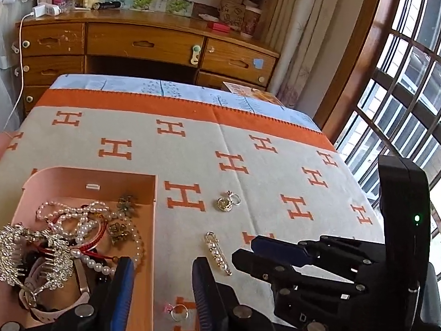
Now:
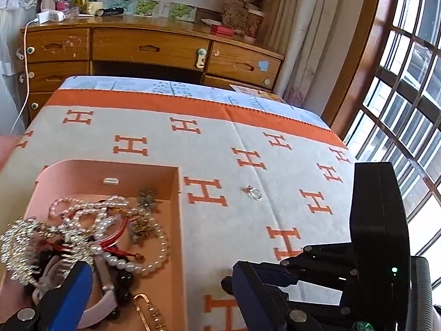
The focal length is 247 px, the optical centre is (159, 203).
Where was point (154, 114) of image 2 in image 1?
[141, 116]
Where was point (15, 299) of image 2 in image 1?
[3, 299]
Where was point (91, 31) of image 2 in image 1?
[86, 26]
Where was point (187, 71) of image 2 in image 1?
[181, 67]
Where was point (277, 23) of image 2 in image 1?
[274, 21]
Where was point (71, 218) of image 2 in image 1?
[54, 222]
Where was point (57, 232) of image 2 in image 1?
[41, 237]
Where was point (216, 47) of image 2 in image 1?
[211, 44]
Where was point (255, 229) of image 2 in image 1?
[230, 234]
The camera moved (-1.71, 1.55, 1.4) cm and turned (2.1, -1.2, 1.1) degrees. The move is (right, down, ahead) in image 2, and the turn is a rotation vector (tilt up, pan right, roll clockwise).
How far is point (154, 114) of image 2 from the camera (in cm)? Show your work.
Same point in image 1: (141, 116)
Lens distortion: small
With the camera's turn undone = (141, 116) rotated by (-2.1, 1.2, -1.1) degrees = (145, 126)
Shift in y = 126 - 114 = 12 px
Pixels from centre = 126 - 203 = -77 px
Depth = (focal length * move down - pixels from centre * move ahead) / shift = (247 * 1.55 - (-77) * 1.4) / 12 = (382.85 - (-107.8)) / 12 = 490.65 / 12 = 40.9 cm
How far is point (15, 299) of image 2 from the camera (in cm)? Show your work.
Same point in image 1: (3, 299)
Lens distortion: too large to triangulate
Estimated depth ≈ 15.2 cm
